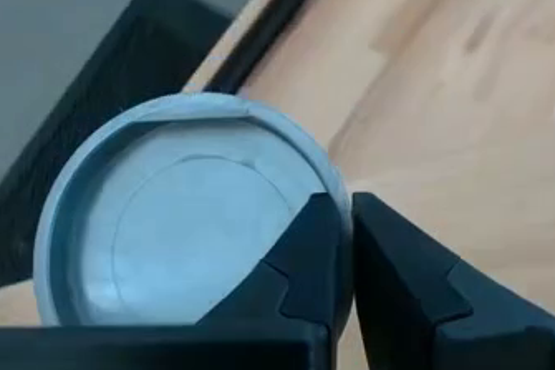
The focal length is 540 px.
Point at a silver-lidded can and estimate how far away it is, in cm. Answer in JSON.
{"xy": [186, 185], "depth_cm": 11.6}
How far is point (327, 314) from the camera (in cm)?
6.1
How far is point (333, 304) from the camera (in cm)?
6.4
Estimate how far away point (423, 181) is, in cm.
28.3
